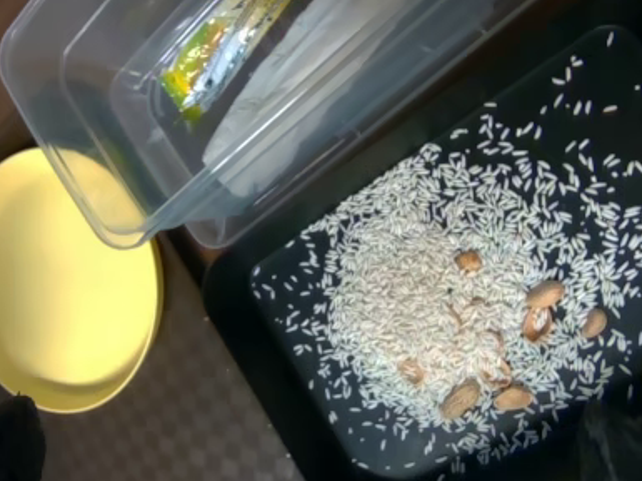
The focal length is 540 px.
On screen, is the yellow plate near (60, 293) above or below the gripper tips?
above
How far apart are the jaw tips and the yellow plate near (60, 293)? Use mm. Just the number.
349
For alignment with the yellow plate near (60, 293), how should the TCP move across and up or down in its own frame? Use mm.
179 left, 123 down
